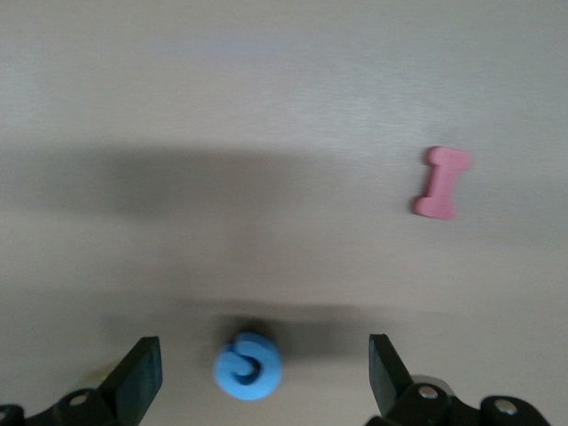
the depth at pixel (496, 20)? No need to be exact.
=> 6 in.
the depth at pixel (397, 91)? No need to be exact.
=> 6 in.
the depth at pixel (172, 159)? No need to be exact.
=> 6 in.
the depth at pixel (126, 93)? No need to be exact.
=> 6 in.
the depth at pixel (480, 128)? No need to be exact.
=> 6 in.
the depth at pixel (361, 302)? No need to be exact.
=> 7 in.
